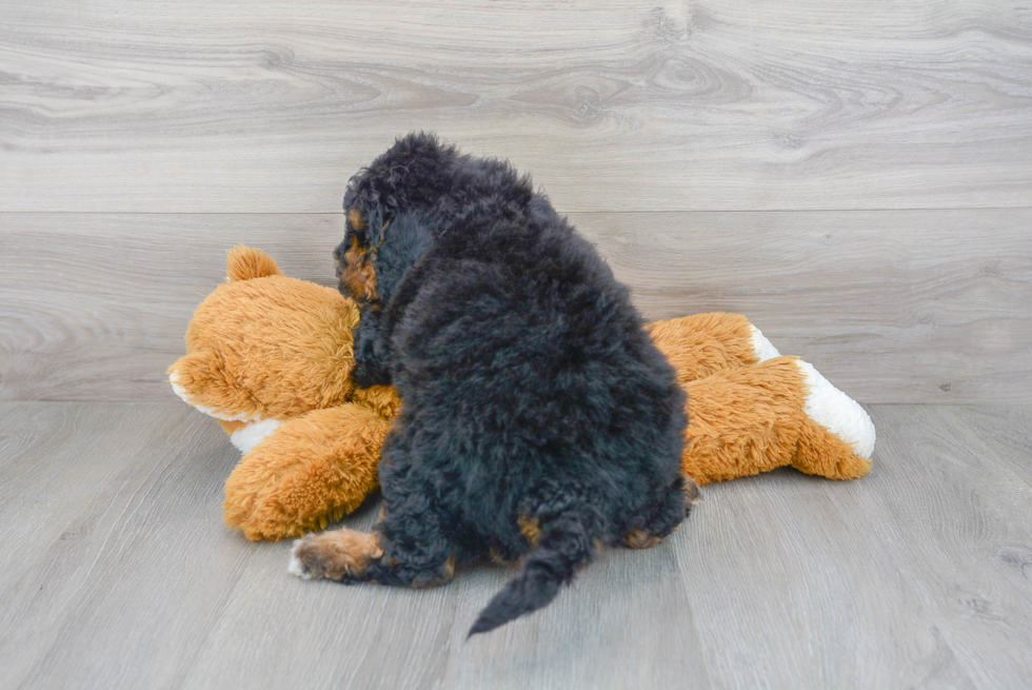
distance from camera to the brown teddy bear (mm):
704
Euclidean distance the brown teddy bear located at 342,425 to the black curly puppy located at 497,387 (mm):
161
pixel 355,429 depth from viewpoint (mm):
707
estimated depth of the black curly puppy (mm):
606
